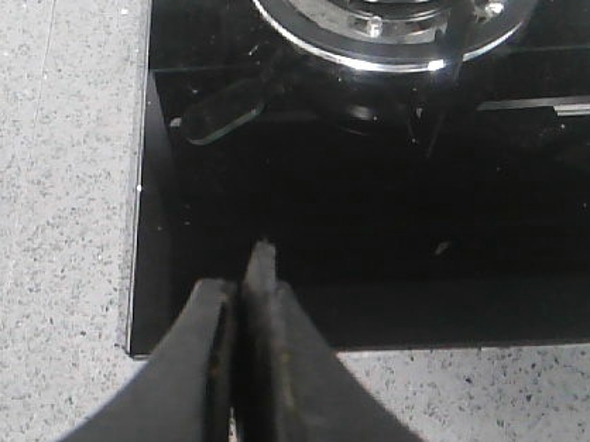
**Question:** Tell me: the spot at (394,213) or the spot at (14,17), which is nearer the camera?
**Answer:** The spot at (394,213)

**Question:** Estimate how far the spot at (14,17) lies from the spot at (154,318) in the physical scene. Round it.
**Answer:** 0.22 m

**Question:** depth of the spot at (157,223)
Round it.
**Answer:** 0.34 m

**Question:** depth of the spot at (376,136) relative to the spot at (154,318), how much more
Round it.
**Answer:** 0.05 m

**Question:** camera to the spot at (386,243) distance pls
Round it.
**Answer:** 0.34 m

